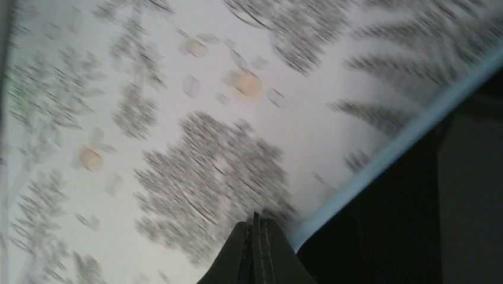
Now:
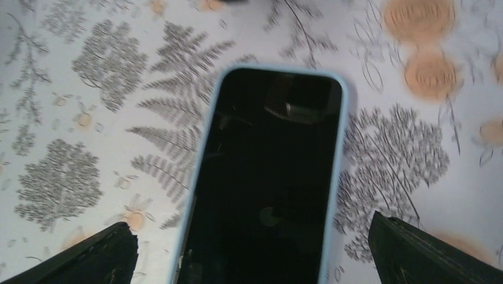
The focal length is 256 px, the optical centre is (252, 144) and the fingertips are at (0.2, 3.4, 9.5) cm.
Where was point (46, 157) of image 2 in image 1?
[182, 142]
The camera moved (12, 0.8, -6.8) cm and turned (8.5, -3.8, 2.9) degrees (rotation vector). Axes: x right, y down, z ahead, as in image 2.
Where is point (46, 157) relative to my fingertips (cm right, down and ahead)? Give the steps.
Match in image 1: (182, 142)
Lens distortion: small
Corrected for the turn = (182, 142) rotated by (-8.5, 3.8, -2.9) degrees = (200, 183)
Disparity in x = 200 − 46 = 154 px
Pixels from centre = 200 − 252 = -52 px
Depth = (focal length × move right − pixels from centre × move ahead) ÷ disparity = (256 × 12 − (-52) × (-6.8)) ÷ 154 = (3072 − 353.6) ÷ 154 = 2718.4 ÷ 154 = 17.7 cm
Right of the camera ≈ -14.5 cm
Down from the camera ≈ 0.9 cm
From the fingertips = (right, down, depth) − fingertips = (-14.5, 0.9, 17.7) − (0.2, 3.4, 9.5) = (-14.7, -2.5, 8.2) cm
Would the fingertips close on that exact spot? no
